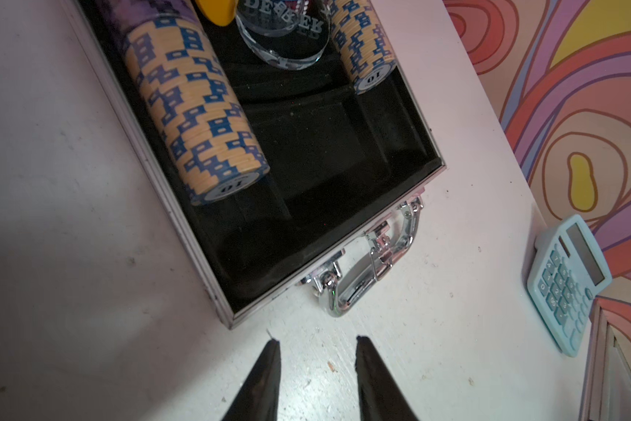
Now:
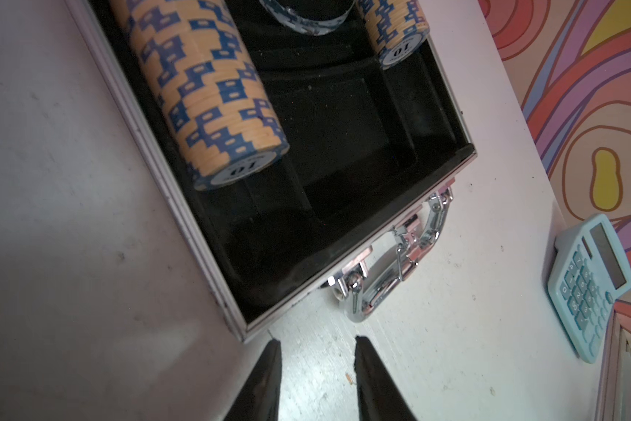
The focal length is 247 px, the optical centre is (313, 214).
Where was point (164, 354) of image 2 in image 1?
[167, 342]
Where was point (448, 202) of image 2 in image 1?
[419, 209]
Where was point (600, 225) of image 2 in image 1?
[575, 225]
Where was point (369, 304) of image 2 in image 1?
[347, 301]
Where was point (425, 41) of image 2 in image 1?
[395, 68]
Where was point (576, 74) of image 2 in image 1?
[547, 85]
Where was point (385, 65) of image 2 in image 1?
[361, 90]
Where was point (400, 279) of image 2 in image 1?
[375, 278]
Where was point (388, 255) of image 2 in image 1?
[366, 257]
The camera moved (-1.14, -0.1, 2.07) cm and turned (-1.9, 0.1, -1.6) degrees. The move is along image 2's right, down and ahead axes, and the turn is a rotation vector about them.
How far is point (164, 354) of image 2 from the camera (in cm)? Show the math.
In image 1: (167, 342)
Lens distortion: small, but non-square pixels can throw off triangulation
Estimated depth: about 9.6 cm
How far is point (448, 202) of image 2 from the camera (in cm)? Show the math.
In image 1: (419, 209)
Lens distortion: small
Corrected for the turn = (419, 209) rotated by (1.9, -0.1, 1.6) degrees = (419, 204)
Parallax in x = 419 - 448 = -29 px
Pixels from centre = 419 - 313 = 106 px
Depth = (focal length * move right - pixels from centre * move ahead) / parallax = (247 * (-1.14) - 106 * 2.07) / (-29) = (-281.58 - 219.42) / (-29) = -501 / (-29) = 17.3 cm
